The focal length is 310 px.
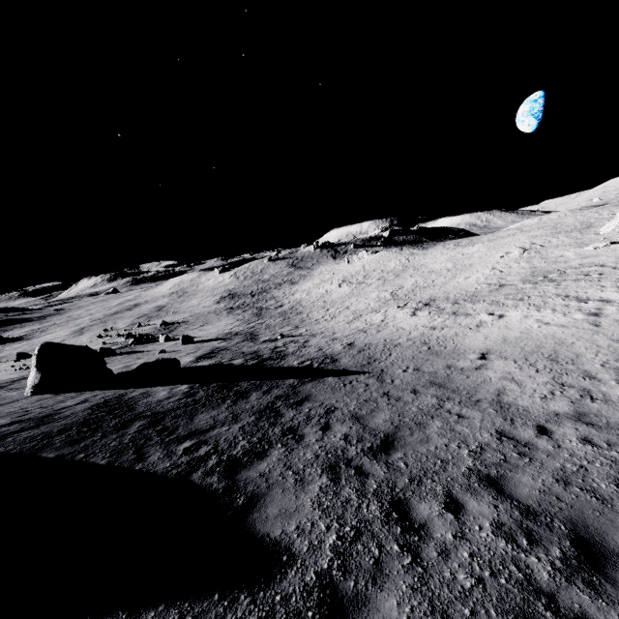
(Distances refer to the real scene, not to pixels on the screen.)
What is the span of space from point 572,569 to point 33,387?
67.6ft

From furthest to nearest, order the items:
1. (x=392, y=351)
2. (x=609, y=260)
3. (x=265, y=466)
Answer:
(x=609, y=260), (x=392, y=351), (x=265, y=466)

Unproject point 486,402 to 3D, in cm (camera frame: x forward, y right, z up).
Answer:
(1009, 579, -304)

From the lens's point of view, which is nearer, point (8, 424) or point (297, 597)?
point (297, 597)

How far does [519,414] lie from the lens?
9.16 meters

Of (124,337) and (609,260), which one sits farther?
(124,337)

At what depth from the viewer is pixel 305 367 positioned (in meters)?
16.2

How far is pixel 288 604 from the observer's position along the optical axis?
4328 millimetres

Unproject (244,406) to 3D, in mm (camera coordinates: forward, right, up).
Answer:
(11422, -2409, -3587)

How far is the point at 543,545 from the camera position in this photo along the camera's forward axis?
4949 mm

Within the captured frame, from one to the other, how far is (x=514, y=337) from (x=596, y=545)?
513 inches

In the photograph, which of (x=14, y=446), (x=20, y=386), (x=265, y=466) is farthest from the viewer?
(x=20, y=386)

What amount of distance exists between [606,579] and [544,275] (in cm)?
2967

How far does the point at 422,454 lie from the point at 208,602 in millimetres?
5382

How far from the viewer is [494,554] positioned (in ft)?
15.9

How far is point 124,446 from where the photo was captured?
8.91 m

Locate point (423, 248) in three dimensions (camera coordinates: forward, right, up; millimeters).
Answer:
(66500, 24418, 13196)

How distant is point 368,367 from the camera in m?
15.2

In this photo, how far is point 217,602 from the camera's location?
4395 millimetres

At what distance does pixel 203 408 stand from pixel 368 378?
687cm

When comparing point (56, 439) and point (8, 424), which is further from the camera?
point (8, 424)

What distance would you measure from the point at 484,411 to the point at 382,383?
4.02m

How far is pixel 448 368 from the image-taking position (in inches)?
535
